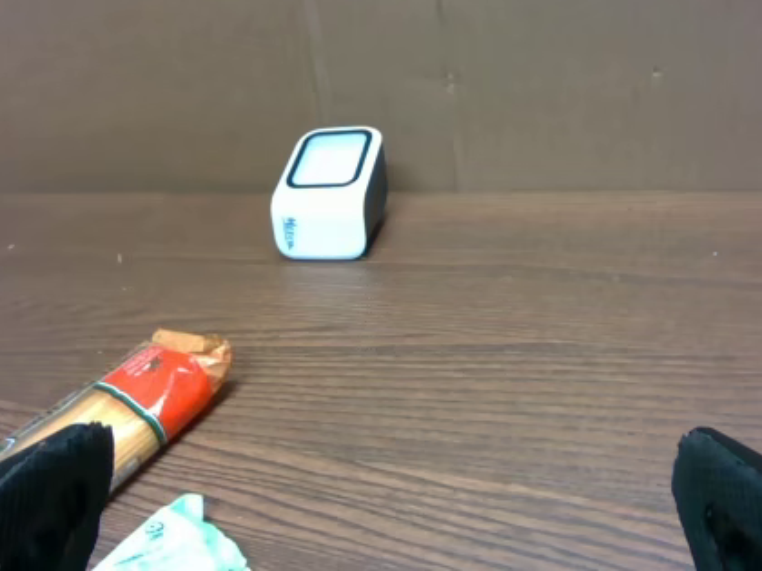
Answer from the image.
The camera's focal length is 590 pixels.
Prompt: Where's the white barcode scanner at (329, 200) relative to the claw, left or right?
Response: left

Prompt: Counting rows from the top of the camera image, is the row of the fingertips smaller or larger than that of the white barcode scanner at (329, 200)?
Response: larger

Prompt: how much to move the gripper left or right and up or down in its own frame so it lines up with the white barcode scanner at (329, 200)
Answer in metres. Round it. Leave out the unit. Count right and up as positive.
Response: -0.06, -0.11

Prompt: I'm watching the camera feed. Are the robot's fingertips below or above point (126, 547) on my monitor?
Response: above

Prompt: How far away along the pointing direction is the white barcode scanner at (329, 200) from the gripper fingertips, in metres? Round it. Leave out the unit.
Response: 0.42

